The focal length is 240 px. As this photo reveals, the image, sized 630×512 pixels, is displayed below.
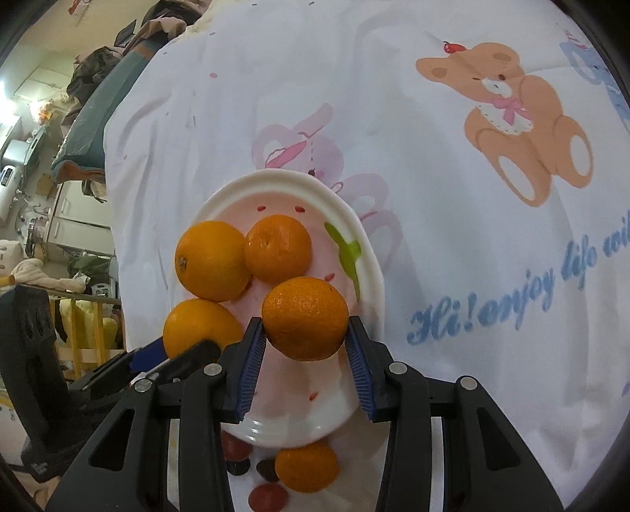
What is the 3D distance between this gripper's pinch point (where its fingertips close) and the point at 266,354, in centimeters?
5.9

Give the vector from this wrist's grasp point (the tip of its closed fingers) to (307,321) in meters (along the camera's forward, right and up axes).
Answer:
(-0.026, -0.001, 0.011)

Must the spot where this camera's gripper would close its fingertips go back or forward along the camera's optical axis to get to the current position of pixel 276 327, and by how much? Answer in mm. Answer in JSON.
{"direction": "back", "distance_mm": 21}

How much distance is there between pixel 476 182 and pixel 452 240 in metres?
0.03

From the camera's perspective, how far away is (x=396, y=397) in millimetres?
68

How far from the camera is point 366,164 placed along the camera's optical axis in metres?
0.14

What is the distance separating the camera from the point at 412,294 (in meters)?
0.12

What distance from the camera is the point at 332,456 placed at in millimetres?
119

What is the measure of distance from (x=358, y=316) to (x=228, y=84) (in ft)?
0.93

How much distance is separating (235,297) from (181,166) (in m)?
0.19

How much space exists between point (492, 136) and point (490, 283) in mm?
83

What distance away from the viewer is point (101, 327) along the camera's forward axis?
1.08 metres

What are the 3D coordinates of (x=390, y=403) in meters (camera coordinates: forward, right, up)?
(0.066, 0.027, -0.046)

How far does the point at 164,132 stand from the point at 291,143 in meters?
0.27

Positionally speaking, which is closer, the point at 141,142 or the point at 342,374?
the point at 342,374

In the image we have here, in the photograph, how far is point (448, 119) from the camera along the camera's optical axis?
4.08 inches

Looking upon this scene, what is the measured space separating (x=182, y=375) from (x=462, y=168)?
19.3 cm

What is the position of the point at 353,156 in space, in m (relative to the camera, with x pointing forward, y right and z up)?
(0.144, 0.030, 0.068)

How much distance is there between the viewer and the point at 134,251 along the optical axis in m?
0.27

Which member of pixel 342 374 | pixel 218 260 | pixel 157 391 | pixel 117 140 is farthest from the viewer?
pixel 117 140

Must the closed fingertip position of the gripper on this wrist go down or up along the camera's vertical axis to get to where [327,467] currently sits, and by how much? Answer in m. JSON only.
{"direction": "down", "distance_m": 0.091}

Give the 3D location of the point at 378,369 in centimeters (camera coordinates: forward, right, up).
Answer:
(7.9, 2.6, -3.9)

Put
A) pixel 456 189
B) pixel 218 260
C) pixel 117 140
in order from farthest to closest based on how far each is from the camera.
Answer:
pixel 117 140 > pixel 218 260 > pixel 456 189

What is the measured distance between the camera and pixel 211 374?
7.5cm

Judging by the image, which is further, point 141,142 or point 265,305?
point 141,142

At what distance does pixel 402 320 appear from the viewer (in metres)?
0.12

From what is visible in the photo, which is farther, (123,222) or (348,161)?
(123,222)
